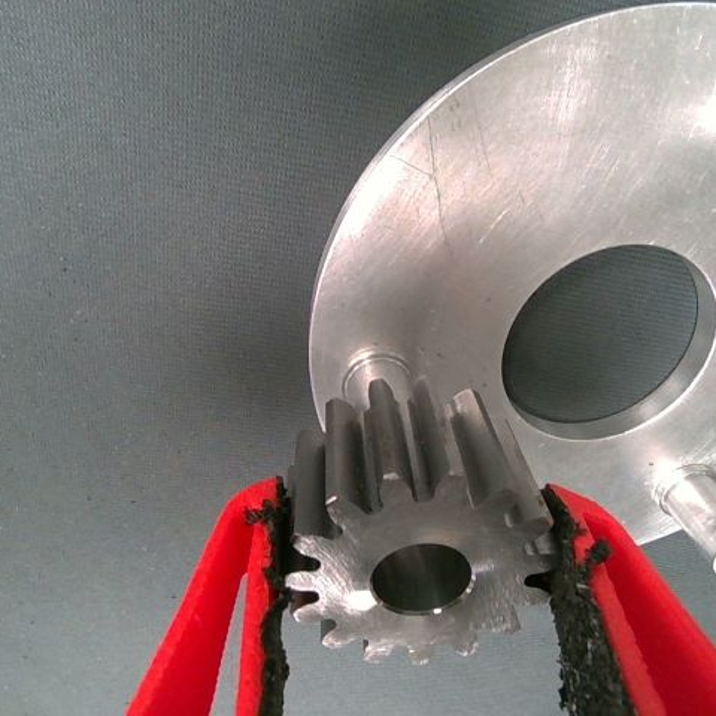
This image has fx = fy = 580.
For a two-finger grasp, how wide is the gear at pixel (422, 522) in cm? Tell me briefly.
Around 3.6 centimetres across.
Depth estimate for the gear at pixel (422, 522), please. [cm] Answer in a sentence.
It's roughly 8.1 centimetres from the lens.
